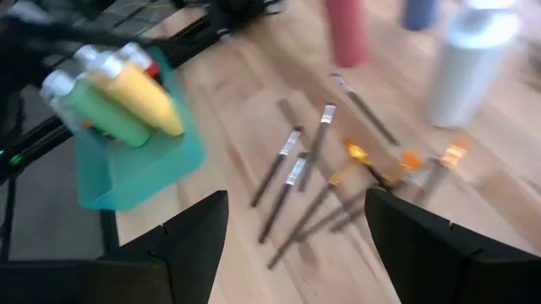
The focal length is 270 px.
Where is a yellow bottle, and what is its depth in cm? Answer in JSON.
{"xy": [119, 78], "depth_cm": 36.1}
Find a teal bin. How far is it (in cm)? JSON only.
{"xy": [167, 161], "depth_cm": 39.1}
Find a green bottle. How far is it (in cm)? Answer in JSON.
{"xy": [79, 97], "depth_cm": 38.2}
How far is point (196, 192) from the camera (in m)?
0.41
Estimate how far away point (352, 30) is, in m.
0.37
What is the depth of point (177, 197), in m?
0.42
